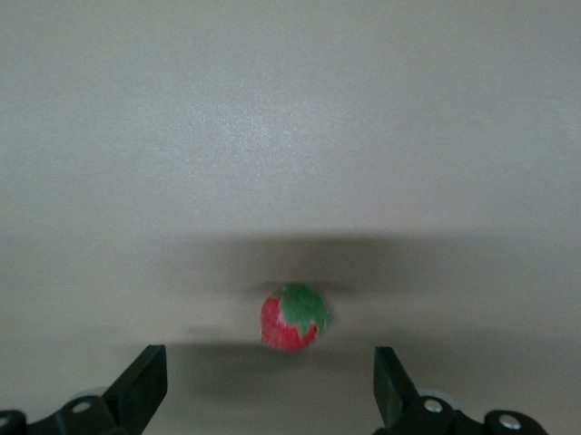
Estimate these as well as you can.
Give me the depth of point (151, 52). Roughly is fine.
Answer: 18 cm, roughly.
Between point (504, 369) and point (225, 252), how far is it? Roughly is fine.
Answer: Best guess: 16 cm.
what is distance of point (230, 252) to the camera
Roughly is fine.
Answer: About 18 cm.
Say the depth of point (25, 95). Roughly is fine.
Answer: I'd estimate 18 cm.
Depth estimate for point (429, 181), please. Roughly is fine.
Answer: About 18 cm.
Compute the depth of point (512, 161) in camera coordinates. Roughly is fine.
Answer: The camera is 18 cm from point (512, 161).
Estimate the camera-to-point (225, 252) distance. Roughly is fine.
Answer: 18 cm or so.
